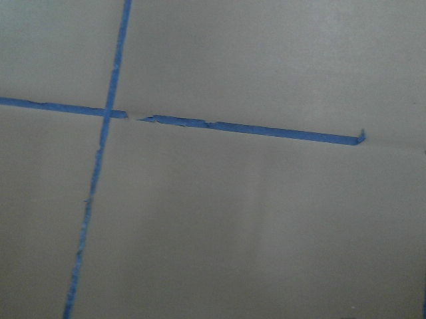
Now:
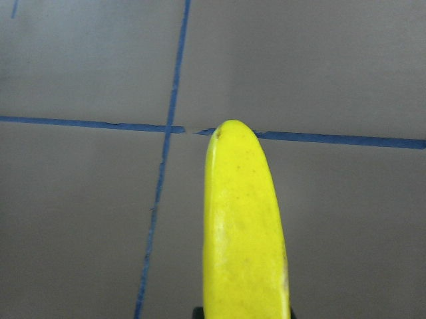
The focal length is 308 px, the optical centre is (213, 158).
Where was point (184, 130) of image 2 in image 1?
[126, 115]
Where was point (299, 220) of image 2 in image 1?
[246, 211]
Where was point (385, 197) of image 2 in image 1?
[323, 189]
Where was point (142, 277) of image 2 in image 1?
[74, 276]
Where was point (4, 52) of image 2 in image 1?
out of view
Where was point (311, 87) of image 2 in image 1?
[260, 80]
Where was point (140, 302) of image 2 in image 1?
[71, 304]
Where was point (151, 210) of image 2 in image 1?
[85, 202]
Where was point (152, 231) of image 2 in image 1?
[86, 225]
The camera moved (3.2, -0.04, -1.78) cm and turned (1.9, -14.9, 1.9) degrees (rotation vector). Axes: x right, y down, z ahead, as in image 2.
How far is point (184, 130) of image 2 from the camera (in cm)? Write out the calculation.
In image 1: (126, 115)
Lens distortion: small
Corrected for the turn = (126, 115) rotated by (-1.9, 14.9, -1.9) degrees = (207, 128)
Parallax in x = 207 - 184 = 23 px
Pixels from centre = 207 - 213 = -6 px
Depth = (focal length · move right - pixels from centre · move ahead) / parallax = (308 · 3.2 - (-6) · (-1.78)) / 23 = (985.6 - 10.68) / 23 = 974.92 / 23 = 42.4 cm
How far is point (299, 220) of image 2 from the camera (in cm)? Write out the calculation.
In image 1: (246, 211)
Lens distortion: small
Corrected for the turn = (246, 211) rotated by (-1.9, 14.9, -1.9) degrees = (334, 223)
Parallax in x = 334 - 299 = 35 px
Pixels from centre = 334 - 213 = 121 px
Depth = (focal length · move right - pixels from centre · move ahead) / parallax = (308 · 3.2 - 121 · (-1.78)) / 35 = (985.6 - (-215.38)) / 35 = 1200.98 / 35 = 34.3 cm
